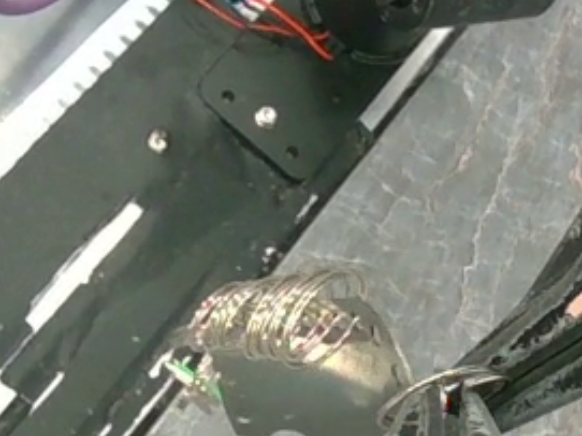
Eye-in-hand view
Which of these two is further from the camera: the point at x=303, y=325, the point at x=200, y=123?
the point at x=200, y=123
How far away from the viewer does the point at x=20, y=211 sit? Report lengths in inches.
~17.0 in
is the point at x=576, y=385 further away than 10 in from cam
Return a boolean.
false
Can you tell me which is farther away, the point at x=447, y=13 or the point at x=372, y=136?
the point at x=372, y=136
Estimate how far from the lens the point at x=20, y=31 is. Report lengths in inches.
~17.7 in
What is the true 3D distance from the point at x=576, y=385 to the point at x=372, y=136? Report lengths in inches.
~13.8 in
